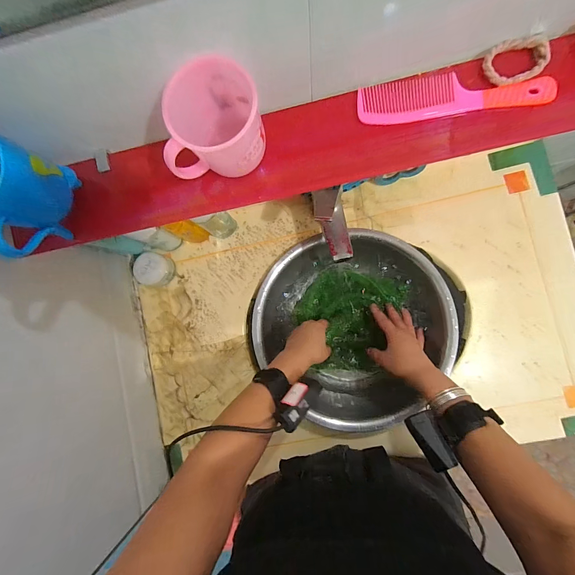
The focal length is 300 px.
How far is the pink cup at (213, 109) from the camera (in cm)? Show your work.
Edge pixels: (217, 55), (217, 174)
Actual size ≈ 11.9 cm
Size in the image = 174 - 55 = 119 px
Distance = focal length * actual size / size in the image = 300 * 11.9 / 119 = 30.0 cm
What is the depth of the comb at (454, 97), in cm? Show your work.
Edge pixels: (357, 107), (555, 80)
Actual size ≈ 21.5 cm
Size in the image = sqrt((555 - 357)^2 + (107 - 80)^2) = 200 px
Distance = focal length * actual size / size in the image = 300 * 21.5 / 200 = 32.2 cm
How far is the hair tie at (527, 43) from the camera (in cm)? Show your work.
Edge pixels: (481, 67), (551, 53)
Actual size ≈ 7.4 cm
Size in the image = sqrt((551 - 481)^2 + (67 - 53)^2) = 71 px
Distance = focal length * actual size / size in the image = 300 * 7.4 / 71 = 31.3 cm
